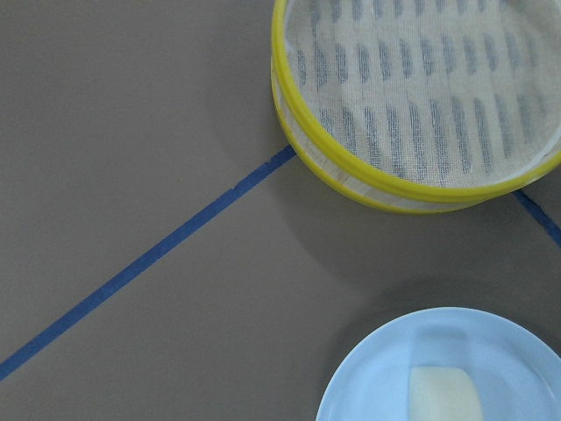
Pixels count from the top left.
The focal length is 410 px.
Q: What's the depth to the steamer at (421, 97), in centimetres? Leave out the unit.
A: 28.7
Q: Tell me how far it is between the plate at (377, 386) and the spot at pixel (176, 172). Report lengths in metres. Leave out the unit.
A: 0.208
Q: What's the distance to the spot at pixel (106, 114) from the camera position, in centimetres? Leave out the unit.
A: 31.0
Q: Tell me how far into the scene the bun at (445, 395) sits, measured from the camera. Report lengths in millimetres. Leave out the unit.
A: 259
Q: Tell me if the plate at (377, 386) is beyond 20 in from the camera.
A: no
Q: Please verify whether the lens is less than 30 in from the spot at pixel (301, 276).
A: yes
